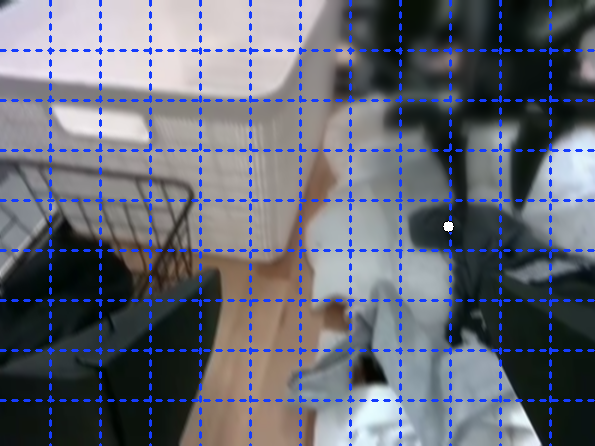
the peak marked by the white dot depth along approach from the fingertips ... 0.29 metres.
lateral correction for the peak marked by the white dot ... Right by 0.12 metres.
